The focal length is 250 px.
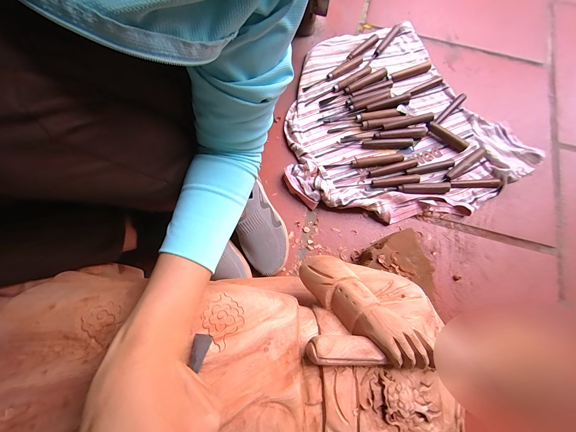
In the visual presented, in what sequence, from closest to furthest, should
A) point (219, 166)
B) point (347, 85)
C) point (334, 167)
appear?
point (219, 166) → point (334, 167) → point (347, 85)

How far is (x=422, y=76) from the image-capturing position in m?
0.689

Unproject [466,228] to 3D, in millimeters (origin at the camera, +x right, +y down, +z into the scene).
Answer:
(396, 28, 561)

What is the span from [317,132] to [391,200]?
232mm

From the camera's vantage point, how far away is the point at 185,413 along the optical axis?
0.148m

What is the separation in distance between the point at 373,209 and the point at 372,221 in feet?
0.109

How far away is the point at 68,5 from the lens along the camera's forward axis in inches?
4.49

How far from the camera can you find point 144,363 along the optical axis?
0.514ft

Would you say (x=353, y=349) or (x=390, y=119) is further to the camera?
(x=390, y=119)

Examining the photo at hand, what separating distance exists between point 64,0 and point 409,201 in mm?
571

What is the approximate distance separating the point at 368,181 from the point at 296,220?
188mm

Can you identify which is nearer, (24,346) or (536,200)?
(24,346)

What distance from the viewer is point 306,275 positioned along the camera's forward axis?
0.988ft

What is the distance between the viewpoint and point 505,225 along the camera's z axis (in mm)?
564

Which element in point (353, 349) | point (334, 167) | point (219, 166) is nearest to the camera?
point (353, 349)

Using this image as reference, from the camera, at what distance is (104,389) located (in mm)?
144

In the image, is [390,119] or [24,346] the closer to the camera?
[24,346]

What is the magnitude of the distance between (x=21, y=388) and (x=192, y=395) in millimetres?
179

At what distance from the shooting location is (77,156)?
0.164 metres

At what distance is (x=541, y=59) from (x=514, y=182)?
679 millimetres

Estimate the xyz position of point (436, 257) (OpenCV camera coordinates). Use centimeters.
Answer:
(31.2, 8.7, 53.3)

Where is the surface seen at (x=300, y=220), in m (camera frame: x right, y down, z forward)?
(0.025, 0.010, 0.531)

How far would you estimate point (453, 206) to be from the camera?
565mm
